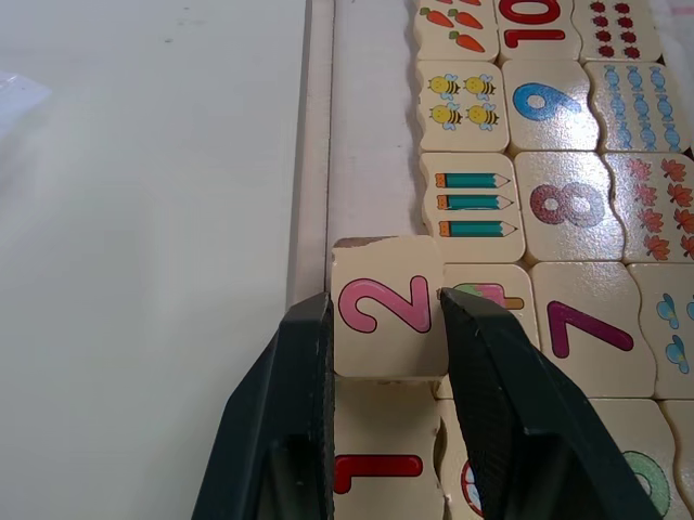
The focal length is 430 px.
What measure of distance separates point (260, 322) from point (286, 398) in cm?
5.4

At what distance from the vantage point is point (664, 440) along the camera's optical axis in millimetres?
101

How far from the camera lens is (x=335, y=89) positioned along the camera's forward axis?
14.3 cm

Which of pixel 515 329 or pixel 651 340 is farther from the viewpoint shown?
pixel 651 340

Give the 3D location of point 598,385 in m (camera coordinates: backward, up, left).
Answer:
(-0.106, -0.031, -0.062)

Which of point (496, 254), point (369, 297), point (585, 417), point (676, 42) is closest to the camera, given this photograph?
point (585, 417)

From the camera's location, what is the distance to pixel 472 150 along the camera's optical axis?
0.427ft

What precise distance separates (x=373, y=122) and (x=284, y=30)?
0.173ft

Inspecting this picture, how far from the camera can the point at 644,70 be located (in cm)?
14.1

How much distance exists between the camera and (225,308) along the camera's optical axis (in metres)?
0.119

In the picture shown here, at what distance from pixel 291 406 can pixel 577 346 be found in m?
0.081

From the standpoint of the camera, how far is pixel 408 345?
0.304ft

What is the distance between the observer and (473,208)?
123 mm

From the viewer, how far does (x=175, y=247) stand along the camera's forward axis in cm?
12.6

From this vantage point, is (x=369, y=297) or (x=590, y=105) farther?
(x=590, y=105)

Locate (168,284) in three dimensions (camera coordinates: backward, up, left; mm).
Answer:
(-122, -7, 51)

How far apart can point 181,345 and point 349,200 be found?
6.2cm

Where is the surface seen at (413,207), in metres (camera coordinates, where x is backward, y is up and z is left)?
(-0.126, 0.015, -0.020)

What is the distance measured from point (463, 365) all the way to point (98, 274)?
0.341 feet

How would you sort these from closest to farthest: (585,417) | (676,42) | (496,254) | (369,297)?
(585,417) → (369,297) → (496,254) → (676,42)

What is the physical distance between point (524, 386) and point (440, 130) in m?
0.090

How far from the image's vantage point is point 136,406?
110mm

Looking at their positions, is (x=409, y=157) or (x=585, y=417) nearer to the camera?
(x=585, y=417)
